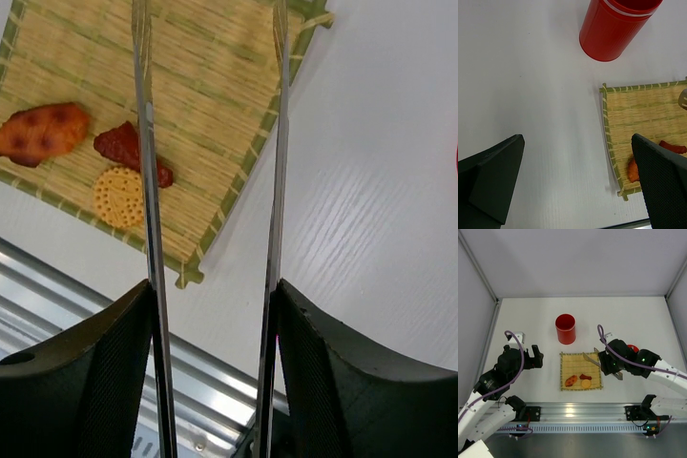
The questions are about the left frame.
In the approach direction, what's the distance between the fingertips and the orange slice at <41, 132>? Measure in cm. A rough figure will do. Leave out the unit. 15
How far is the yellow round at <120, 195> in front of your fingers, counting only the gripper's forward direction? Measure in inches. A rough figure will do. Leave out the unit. 5
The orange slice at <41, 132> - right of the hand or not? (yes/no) No
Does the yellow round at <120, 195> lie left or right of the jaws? left
